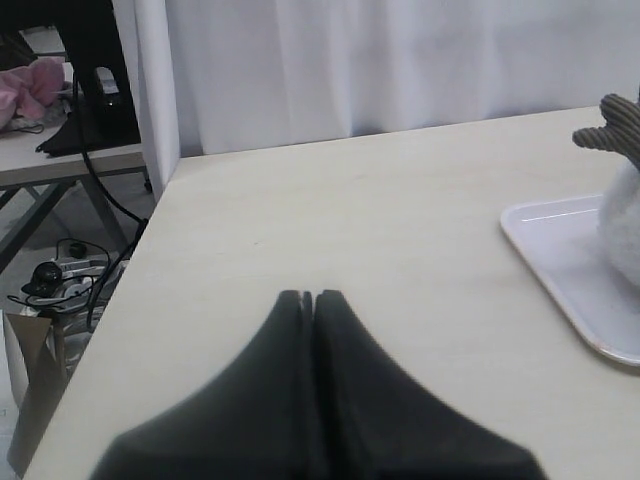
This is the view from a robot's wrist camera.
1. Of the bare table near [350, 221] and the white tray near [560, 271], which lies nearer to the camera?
The white tray
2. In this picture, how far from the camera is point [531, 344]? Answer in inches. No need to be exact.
14 in
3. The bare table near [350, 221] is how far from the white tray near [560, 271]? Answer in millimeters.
203 mm
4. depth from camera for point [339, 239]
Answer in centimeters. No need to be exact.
50 cm
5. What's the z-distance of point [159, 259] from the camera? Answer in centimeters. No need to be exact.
51 cm
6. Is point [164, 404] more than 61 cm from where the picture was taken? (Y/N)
N
